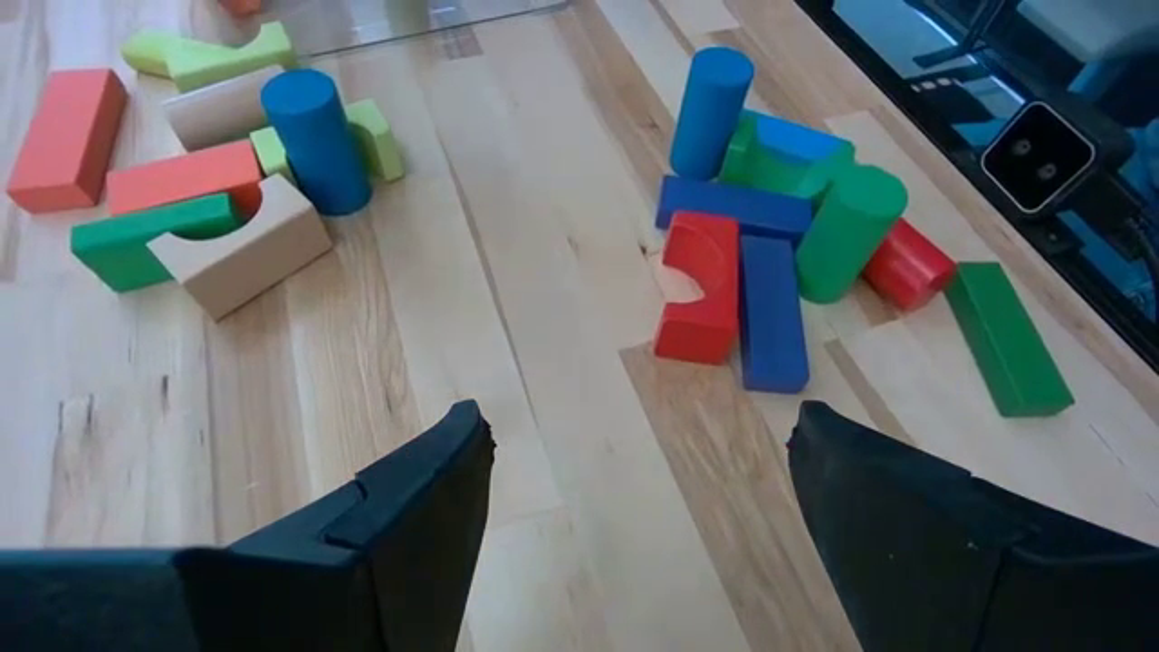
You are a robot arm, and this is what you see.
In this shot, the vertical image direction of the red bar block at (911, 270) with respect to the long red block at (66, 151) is down.
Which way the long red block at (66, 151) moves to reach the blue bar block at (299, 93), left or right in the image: right.
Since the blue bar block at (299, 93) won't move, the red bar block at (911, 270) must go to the left in the image to meet it.
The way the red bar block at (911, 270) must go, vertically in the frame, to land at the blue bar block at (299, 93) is up.
